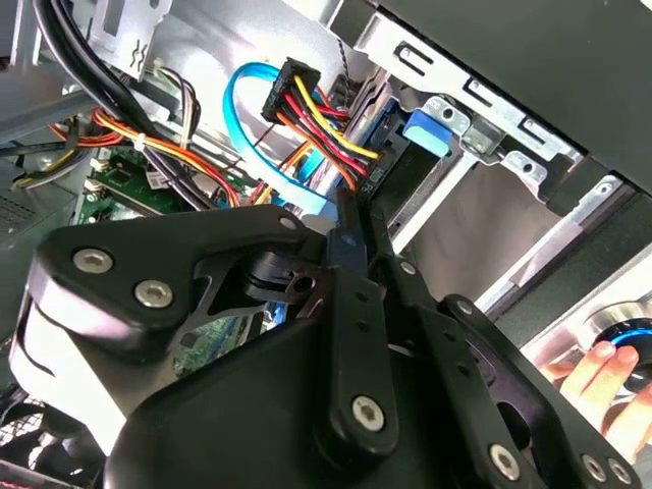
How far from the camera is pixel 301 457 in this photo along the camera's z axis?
0.061 m

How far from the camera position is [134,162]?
12.32 inches

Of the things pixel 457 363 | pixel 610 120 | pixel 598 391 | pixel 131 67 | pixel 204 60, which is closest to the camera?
pixel 457 363

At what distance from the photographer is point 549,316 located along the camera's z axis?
15.6 cm

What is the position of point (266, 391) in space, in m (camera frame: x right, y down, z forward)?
(-0.010, 0.026, 0.069)

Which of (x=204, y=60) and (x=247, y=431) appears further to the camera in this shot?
(x=204, y=60)

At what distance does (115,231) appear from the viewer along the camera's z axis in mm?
82

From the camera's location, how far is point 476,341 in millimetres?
110

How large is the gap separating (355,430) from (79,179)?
0.357 m

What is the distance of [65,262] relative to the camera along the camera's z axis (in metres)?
0.070

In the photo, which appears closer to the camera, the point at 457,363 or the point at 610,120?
the point at 457,363

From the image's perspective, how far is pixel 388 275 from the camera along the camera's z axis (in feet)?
0.396

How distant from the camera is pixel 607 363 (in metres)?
0.316

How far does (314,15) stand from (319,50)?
0.551ft

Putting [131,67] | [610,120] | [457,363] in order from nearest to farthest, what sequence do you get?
[457,363] → [610,120] → [131,67]

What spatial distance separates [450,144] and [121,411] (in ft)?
0.428

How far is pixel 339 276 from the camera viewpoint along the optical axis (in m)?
0.098

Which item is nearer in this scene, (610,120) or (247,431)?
(247,431)

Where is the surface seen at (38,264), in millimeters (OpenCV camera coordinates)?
(-50, 4, 70)

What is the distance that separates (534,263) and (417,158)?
60 mm

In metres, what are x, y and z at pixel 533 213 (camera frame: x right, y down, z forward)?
(0.089, -0.012, 0.172)

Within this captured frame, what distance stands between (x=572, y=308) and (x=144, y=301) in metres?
0.152

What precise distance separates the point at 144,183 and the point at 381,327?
10.65 inches
